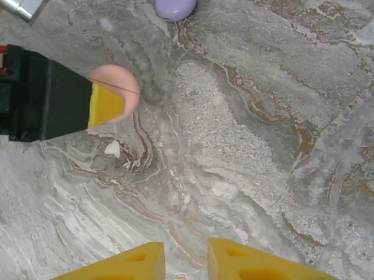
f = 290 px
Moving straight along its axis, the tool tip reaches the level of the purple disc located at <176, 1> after 0.305 m.
